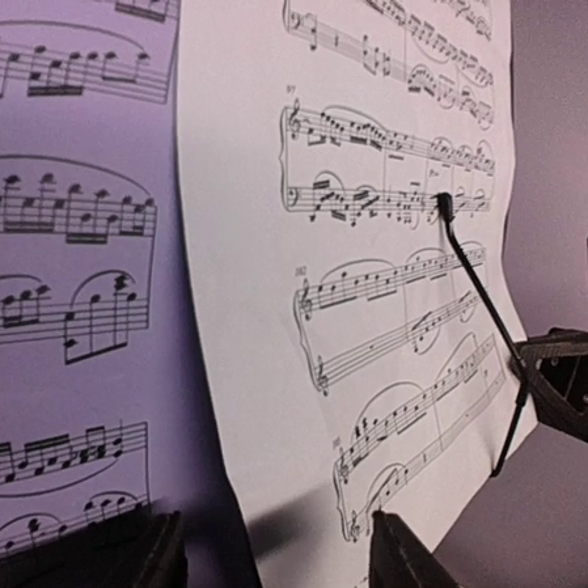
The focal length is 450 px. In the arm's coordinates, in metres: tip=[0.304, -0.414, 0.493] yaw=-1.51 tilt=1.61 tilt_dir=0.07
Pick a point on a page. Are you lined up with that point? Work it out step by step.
Page: pixel (363, 383)
Going straight down, the gripper lands at: (251, 580)
Error right in the picture ~ 0.022 m
Error up in the picture ~ 0.051 m
Picture right, in the arm's axes = (cos(yaw), sin(yaw)) = (cos(-1.51), sin(-1.51)) = (0.061, -0.998)
Picture up, in the arm's axes = (-sin(yaw), cos(yaw)) = (0.998, 0.061)
Move = error right * picture right + error up * picture up = 0.022 * (0.061, -0.998) + 0.051 * (0.998, 0.061) = (0.052, -0.019) m
Goal = tip + move = (0.304, -0.414) + (0.052, -0.019) = (0.356, -0.433) m
Length of the move = sqrt(0.052**2 + (-0.019)**2) = 0.055 m
Lined up (within 0.02 m)? 0.055 >= 0.02, so no
